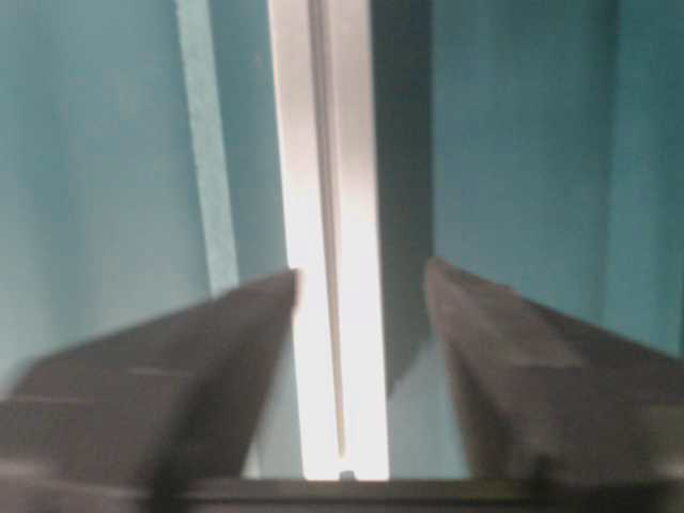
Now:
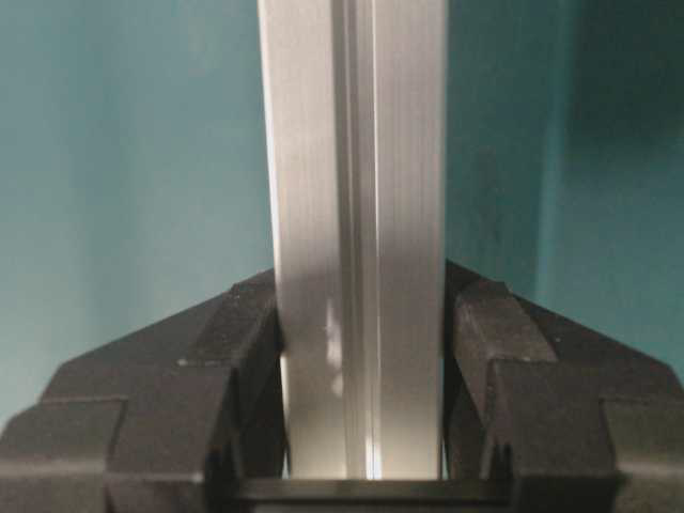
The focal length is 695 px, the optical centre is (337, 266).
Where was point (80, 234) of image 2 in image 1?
[31, 237]
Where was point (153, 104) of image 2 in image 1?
[83, 129]
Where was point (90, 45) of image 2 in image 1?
[30, 85]
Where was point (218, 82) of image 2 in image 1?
[134, 110]
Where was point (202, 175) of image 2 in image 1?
[126, 185]
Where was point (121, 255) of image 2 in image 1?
[65, 253]
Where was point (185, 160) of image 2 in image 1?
[112, 174]
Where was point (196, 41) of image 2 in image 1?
[114, 78]
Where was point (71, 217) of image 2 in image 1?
[22, 223]
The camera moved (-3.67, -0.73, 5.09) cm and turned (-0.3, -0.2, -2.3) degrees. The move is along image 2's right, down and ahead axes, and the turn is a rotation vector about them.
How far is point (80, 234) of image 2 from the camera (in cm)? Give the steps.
In image 1: (31, 237)
Lens distortion: small
Without the rotation = (31, 237) rotated by (0.3, 0.2, 2.3) degrees = (35, 221)
Shift in x = 35 - 80 = -45 px
Pixels from centre = 35 - 337 = -302 px
Depth = (focal length * move right - pixels from centre * move ahead) / shift = (695 * (-3.67) - (-302) * 5.09) / (-45) = (-2550.65 - (-1537.18)) / (-45) = -1013.47 / (-45) = 22.5 cm
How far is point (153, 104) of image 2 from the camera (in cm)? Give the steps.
In image 1: (83, 129)
Lens distortion: small
Without the rotation = (83, 129) rotated by (0.3, 0.2, 2.3) degrees = (91, 115)
Shift in x = 91 - 153 = -62 px
Pixels from centre = 91 - 337 = -246 px
Depth = (focal length * move right - pixels from centre * move ahead) / shift = (695 * (-3.67) - (-246) * 5.09) / (-62) = (-2550.65 - (-1252.14)) / (-62) = -1298.51 / (-62) = 20.9 cm
